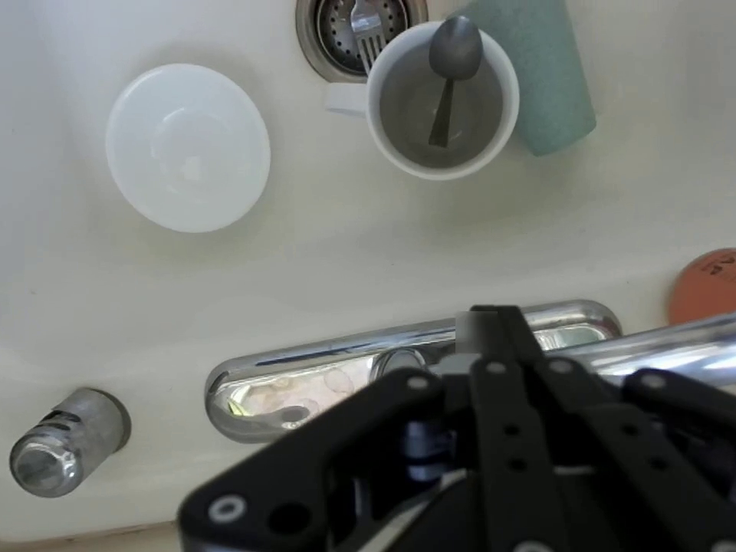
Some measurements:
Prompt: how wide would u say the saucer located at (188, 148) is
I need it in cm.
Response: I'd estimate 14.0 cm.

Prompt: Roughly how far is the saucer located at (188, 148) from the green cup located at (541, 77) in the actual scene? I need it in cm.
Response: Straight line: 29.9 cm.

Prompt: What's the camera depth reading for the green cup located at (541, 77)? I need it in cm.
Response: 42.3 cm.

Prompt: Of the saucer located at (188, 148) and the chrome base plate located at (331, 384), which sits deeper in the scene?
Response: The saucer is the more distant one.

